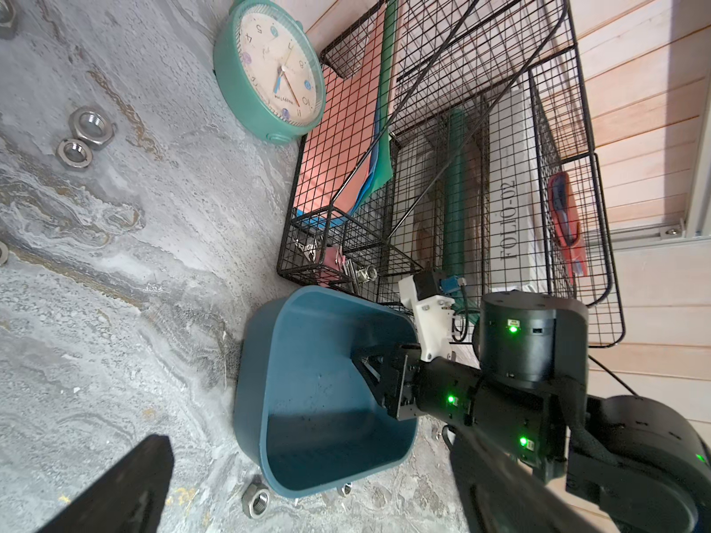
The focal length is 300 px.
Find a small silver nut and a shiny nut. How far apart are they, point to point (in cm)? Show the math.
Small silver nut: at (90, 125), depth: about 21.0 cm
Shiny nut: at (72, 150), depth: about 20.6 cm
Difference across the image: about 2.1 cm
Depth difference = 21.0 - 20.6 = 0.4 cm
Straight-line distance = sqrt(difference across the image^2 + depth difference^2) = sqrt(2.1^2 + 0.4^2) = 2.1 cm
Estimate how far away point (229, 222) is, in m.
0.289
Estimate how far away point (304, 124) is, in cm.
32.3
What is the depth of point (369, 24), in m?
0.347
